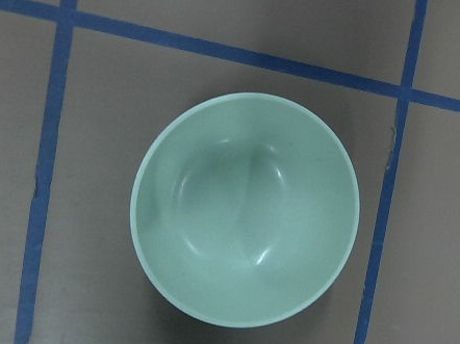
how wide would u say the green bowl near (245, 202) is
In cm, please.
It measures about 13.7 centimeters.
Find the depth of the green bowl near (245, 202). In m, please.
I'd say 0.336 meters.
